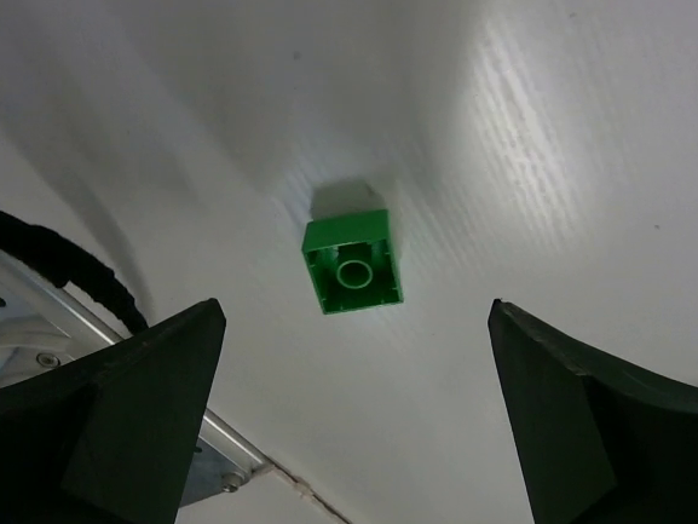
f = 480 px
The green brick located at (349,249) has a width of 1.3 in.
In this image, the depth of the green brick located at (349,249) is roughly 6.8 in.
